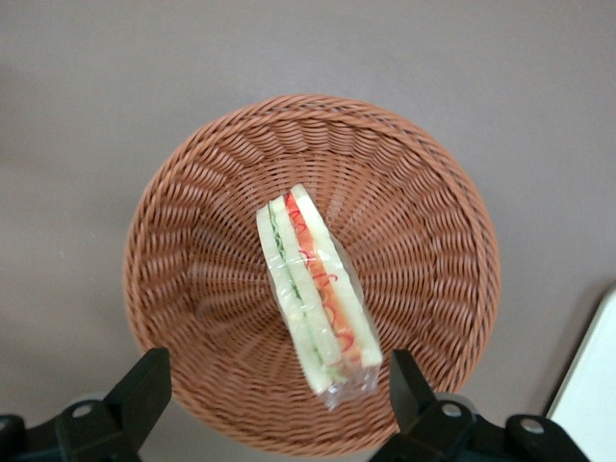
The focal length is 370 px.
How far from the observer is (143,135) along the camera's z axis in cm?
32.5

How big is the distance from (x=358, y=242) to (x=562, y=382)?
24.9 centimetres

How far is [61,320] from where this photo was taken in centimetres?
35.4

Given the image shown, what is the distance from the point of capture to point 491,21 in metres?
0.308

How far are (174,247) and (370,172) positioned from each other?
0.179 m

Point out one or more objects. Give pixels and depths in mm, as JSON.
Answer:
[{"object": "tray", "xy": [589, 397], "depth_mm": 360}]

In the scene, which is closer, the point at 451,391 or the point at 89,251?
the point at 451,391

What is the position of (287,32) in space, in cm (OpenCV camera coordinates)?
(-2.0, -17.1, 31.1)

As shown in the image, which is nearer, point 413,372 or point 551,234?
point 413,372

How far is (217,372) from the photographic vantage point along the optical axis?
0.337 meters

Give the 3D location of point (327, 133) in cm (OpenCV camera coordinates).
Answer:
(1.3, -7.9, 28.9)

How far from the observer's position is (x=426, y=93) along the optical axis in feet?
1.042

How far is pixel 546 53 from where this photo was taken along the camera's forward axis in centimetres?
31.2

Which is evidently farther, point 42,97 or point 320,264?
point 42,97

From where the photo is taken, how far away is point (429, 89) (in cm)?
31.7

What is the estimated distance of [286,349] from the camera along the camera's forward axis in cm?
34.3

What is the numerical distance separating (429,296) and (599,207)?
17.2 cm

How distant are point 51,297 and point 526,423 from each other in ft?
1.292
